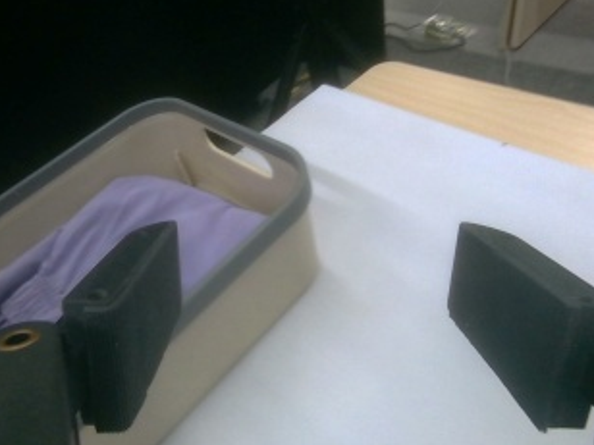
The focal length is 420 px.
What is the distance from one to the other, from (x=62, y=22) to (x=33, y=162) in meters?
0.331

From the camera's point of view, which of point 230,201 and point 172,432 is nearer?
point 172,432

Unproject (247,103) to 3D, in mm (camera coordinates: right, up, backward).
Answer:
(-175, 424, -1477)

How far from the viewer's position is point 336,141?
0.390 meters

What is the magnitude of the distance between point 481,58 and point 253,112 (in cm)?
86.3

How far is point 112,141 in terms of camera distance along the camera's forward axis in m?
0.331

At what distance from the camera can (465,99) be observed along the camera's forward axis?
1.385 feet

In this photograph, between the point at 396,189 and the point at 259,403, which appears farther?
the point at 396,189

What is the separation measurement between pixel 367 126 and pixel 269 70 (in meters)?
1.143

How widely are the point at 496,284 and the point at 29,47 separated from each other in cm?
102.5

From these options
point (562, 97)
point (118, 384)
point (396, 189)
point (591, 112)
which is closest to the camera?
point (118, 384)

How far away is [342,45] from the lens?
1373 millimetres

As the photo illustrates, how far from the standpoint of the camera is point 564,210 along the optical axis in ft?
0.951

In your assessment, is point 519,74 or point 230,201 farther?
point 519,74

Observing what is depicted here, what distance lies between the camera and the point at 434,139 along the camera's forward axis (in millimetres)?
363

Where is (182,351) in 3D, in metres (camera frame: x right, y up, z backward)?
(-0.059, -0.067, -0.214)

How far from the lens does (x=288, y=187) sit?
0.917 feet

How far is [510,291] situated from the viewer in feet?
0.262

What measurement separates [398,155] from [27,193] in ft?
0.963

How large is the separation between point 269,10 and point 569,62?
1.031 meters

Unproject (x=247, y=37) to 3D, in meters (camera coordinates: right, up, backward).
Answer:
(-0.148, 0.556, -1.245)

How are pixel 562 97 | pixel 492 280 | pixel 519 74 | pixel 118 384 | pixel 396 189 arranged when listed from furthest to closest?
pixel 519 74 → pixel 562 97 → pixel 396 189 → pixel 492 280 → pixel 118 384

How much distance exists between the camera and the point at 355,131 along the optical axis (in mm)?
392
